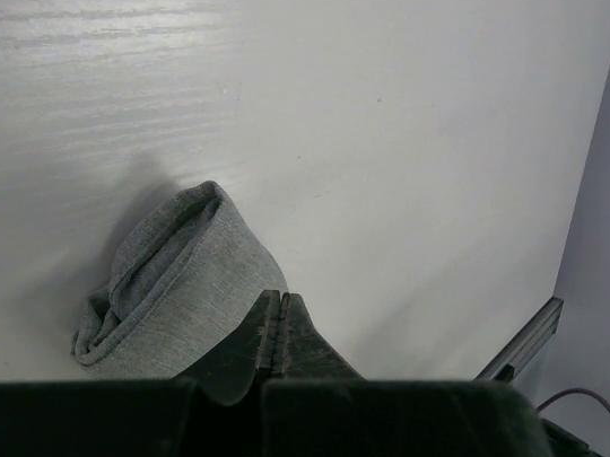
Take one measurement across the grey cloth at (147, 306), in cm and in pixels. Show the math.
Physical span ≈ 8.2 cm
Endpoints: (77, 361), (248, 229)
Span in pixels = √((248 − 77)² + (361 − 229)²) = 216 px
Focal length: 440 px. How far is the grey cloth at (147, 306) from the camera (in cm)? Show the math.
Depth = focal length × physical span / span in pixels = 440 × 8.2 / 216 = 16.7 cm
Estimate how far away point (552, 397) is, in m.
0.82
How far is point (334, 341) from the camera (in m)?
0.30
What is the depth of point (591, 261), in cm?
69.8
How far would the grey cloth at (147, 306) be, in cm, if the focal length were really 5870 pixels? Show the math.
Depth = focal length × physical span / span in pixels = 5870 × 8.2 / 216 = 222.8 cm
